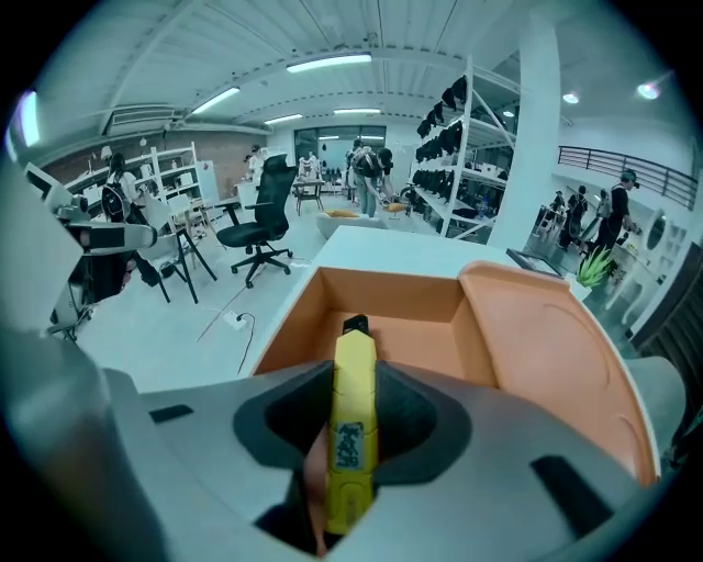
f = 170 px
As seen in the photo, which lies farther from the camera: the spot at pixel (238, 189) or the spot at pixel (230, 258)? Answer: The spot at pixel (238, 189)
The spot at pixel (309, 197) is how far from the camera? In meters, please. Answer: 3.51 m
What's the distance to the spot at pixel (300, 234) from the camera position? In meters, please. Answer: 2.49 m
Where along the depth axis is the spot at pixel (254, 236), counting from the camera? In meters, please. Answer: 1.22 m
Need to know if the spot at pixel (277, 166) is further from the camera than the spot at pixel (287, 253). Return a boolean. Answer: False
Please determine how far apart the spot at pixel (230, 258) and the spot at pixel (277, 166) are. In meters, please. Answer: 1.32 m
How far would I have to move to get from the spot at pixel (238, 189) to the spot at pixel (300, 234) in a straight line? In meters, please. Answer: 3.12 m
